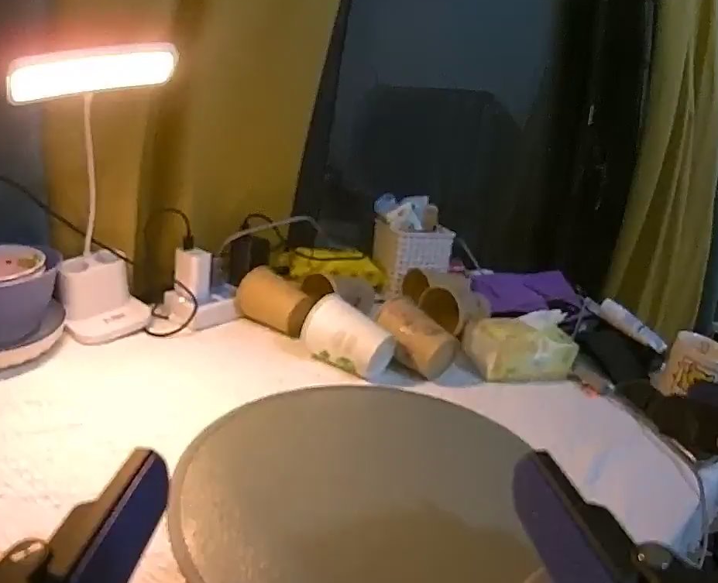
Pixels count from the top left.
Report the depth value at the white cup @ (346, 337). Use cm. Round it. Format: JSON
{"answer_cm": 48}

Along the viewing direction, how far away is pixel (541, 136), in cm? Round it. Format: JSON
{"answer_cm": 121}

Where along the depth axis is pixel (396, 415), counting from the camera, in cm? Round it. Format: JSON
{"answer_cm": 43}

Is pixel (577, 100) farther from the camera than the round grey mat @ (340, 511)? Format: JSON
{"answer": true}

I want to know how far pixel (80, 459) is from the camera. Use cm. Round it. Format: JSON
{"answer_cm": 30}

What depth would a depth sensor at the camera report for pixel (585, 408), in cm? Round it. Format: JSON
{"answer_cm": 49}

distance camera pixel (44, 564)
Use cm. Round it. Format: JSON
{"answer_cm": 6}

